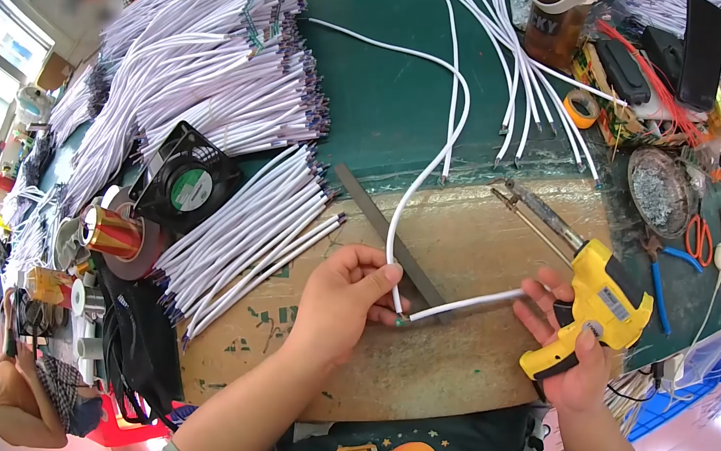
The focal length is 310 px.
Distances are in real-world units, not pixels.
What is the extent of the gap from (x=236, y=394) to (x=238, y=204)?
23.0 centimetres

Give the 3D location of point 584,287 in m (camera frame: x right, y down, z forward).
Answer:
(0.173, 0.046, 0.190)

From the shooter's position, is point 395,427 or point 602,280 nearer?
point 602,280

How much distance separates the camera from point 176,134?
1.042 feet

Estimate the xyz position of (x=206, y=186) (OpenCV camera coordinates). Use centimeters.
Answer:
(-20.1, -5.3, 36.2)

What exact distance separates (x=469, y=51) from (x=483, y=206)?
25.3 centimetres

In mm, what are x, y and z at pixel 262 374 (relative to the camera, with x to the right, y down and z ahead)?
(-91, 130, 243)

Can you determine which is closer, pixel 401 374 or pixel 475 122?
pixel 401 374

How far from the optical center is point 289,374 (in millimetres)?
242

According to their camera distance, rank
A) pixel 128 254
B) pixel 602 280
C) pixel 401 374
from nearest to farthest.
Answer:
pixel 602 280 → pixel 401 374 → pixel 128 254

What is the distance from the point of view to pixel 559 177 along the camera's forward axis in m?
0.323

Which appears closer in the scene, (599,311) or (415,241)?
(599,311)

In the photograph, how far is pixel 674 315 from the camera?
0.243 m

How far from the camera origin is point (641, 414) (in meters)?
0.572

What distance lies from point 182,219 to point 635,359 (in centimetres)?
63.1

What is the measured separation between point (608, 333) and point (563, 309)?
49 millimetres

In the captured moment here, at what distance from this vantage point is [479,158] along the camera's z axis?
0.352m

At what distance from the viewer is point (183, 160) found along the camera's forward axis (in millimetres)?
347

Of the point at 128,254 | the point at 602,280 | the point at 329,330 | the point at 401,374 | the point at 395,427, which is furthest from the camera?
the point at 128,254

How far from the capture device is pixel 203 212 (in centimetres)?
38.4

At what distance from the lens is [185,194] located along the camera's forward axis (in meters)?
0.342

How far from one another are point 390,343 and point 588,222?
28.2cm

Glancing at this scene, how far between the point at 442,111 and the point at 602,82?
23.7cm
